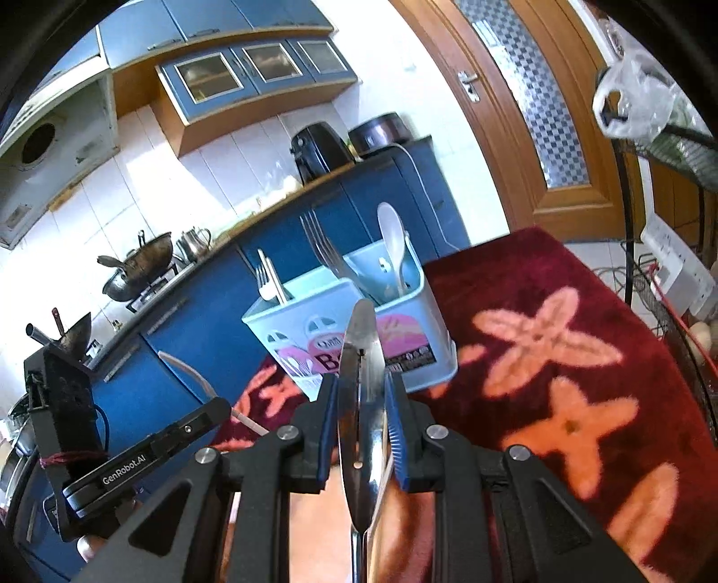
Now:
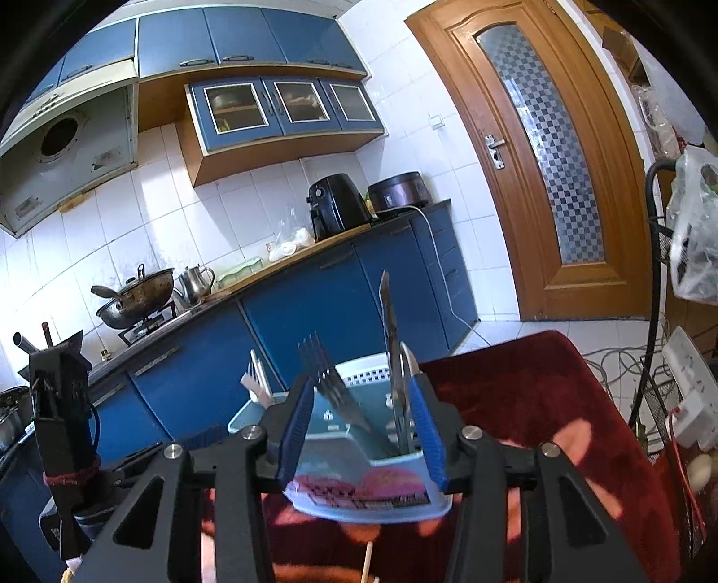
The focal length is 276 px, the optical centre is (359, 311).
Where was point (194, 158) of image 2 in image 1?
[175, 131]
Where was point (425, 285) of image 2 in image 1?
[415, 217]
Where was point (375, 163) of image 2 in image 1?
[353, 109]
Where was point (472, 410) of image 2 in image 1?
[465, 292]
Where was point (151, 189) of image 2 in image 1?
[137, 168]
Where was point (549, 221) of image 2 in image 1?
[530, 148]
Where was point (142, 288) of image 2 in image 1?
[144, 254]
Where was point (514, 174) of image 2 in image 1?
[491, 105]
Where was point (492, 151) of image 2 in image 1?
[466, 86]
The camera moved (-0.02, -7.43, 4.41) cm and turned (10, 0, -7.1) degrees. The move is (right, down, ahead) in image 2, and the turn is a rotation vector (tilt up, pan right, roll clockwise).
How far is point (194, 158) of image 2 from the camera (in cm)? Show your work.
In image 1: (175, 131)
Lens distortion: too large to triangulate
Depth ~ 86.7 cm
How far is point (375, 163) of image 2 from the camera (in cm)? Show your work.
In image 1: (353, 109)
Lens distortion: too large to triangulate
Depth ~ 160.8 cm
